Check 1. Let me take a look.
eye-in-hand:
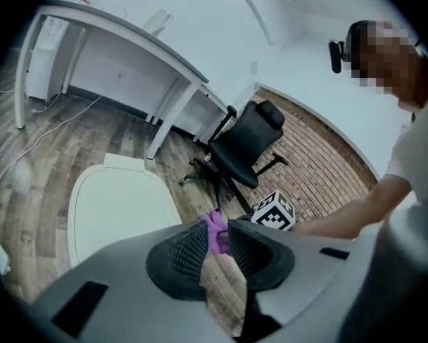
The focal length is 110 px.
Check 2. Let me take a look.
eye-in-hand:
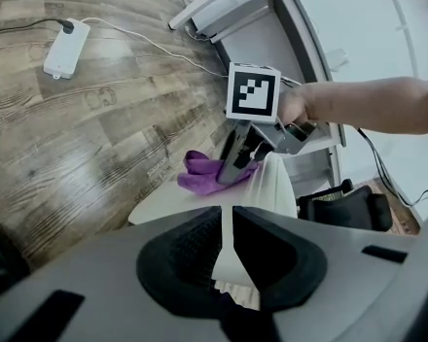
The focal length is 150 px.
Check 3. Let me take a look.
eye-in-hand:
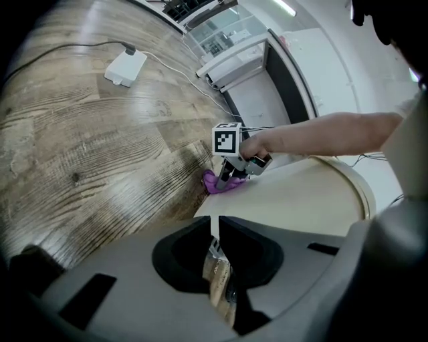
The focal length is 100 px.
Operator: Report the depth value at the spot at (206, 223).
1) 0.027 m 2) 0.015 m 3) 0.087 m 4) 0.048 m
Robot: 3)
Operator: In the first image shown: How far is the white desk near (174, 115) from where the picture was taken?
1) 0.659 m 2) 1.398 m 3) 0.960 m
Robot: 1)
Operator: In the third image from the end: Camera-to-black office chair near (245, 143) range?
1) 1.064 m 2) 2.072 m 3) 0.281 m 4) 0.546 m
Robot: 1)
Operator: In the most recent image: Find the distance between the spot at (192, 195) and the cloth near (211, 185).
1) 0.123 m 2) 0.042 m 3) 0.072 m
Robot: 3)
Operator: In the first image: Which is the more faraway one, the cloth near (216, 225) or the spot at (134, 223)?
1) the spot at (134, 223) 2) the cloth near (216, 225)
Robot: 2)
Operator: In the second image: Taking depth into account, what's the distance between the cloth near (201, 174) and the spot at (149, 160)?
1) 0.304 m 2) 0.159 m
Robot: 1)
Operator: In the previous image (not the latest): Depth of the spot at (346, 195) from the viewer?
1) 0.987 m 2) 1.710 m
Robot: 1)
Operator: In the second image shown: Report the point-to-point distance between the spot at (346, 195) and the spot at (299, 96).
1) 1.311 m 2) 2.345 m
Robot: 1)
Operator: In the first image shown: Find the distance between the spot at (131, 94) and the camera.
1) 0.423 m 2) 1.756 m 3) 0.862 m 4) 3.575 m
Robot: 3)
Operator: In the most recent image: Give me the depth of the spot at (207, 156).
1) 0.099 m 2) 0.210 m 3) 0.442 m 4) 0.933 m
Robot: 3)
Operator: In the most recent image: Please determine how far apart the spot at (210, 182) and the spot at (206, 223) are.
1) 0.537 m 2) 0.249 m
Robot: 2)
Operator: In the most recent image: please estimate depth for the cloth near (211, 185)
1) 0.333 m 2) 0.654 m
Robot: 1)
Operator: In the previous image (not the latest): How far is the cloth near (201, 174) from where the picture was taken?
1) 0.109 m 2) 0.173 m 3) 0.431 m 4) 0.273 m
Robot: 4)
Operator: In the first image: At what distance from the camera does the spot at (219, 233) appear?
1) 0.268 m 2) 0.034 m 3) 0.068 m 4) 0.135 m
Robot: 1)
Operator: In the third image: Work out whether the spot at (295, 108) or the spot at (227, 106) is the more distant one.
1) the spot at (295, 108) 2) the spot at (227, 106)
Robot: 2)
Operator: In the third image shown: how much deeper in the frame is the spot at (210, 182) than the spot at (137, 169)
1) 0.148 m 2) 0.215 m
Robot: 1)
